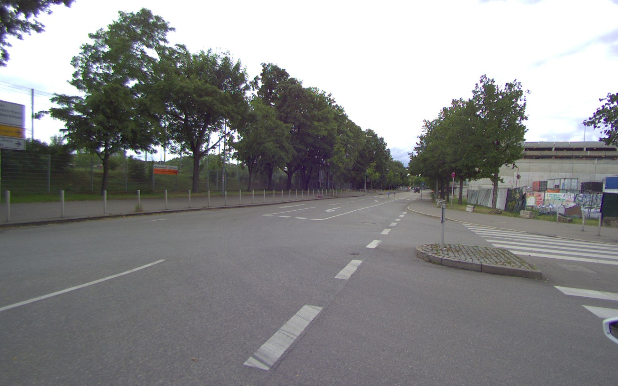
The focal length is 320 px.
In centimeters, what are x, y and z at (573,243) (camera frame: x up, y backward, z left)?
(-153, -1058, -876)

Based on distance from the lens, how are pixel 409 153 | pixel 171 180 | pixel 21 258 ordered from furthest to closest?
pixel 409 153 > pixel 171 180 > pixel 21 258

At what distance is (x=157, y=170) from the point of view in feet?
83.3

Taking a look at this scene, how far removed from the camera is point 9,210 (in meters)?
11.9

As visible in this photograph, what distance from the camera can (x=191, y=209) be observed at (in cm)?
1594

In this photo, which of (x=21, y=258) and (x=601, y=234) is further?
(x=601, y=234)

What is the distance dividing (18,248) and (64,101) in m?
16.4

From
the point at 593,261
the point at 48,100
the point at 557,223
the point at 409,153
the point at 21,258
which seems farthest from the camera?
the point at 409,153

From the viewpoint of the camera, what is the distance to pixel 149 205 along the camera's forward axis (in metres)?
16.0

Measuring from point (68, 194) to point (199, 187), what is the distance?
13.0 metres

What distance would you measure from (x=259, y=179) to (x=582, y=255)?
136ft

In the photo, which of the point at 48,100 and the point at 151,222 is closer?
the point at 151,222

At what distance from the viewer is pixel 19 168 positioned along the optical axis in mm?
18435

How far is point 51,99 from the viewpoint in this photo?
19875 millimetres

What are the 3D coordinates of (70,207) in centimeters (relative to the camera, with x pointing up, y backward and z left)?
(-51, -1349, 1024)

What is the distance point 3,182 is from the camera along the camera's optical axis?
55.6 ft

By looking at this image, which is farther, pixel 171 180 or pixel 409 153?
pixel 409 153

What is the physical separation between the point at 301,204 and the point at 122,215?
1233 cm

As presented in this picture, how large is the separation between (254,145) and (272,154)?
2.93 meters

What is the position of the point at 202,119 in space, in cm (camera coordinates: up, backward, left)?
(604, -2626, 901)

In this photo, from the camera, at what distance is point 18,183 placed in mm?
17454

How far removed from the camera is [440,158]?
33273mm

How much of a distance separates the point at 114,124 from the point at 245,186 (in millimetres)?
20533
